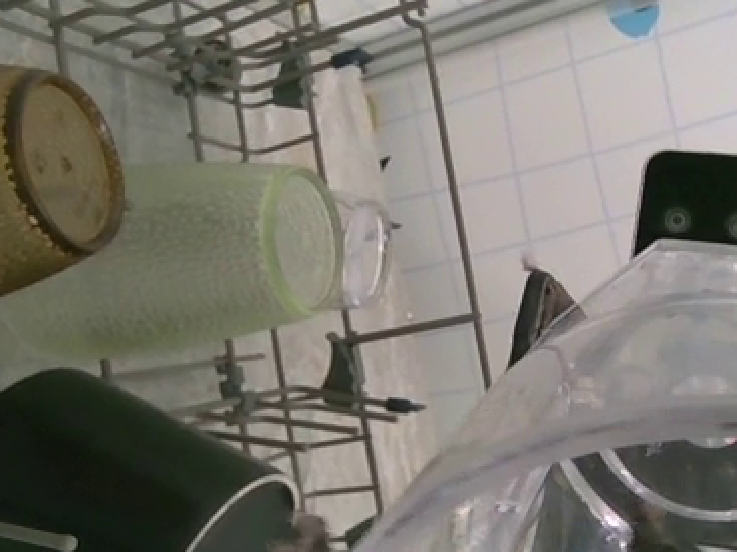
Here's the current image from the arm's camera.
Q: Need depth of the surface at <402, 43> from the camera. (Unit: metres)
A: 0.822
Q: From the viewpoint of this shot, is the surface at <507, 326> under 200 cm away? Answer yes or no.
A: Yes
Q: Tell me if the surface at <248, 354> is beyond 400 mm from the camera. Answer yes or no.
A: Yes
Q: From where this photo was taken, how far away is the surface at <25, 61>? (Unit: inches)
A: 16.0
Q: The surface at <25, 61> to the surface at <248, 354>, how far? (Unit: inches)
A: 8.0
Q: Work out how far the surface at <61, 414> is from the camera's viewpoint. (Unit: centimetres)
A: 28.2
